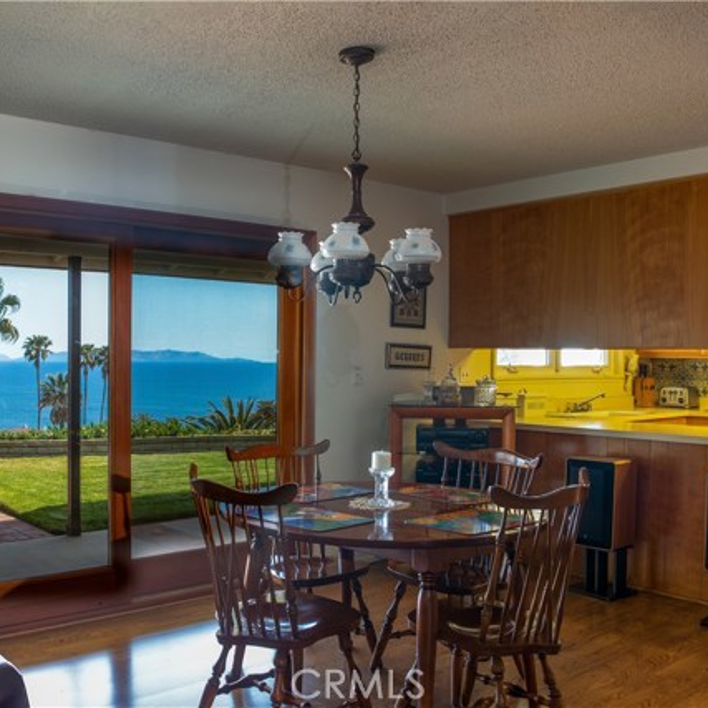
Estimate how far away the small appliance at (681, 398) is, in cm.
669.9
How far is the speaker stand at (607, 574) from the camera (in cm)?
436.3
